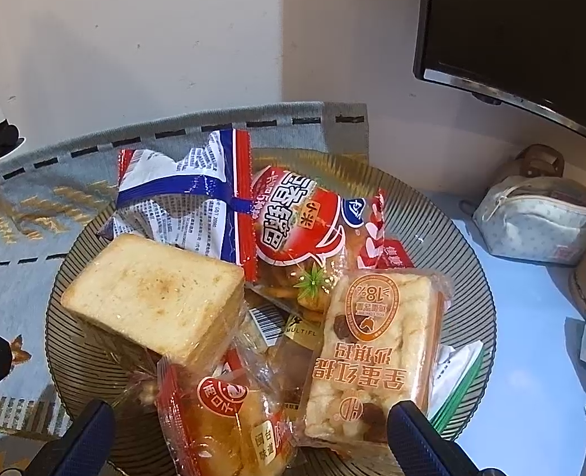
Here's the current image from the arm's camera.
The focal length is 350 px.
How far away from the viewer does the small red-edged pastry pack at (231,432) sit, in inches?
4.1 in
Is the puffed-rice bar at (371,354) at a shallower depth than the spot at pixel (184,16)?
Yes
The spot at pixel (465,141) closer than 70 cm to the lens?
Yes
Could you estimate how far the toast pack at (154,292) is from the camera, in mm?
144 mm
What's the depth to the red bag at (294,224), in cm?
19.3 cm
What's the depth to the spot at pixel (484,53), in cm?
19.9 cm
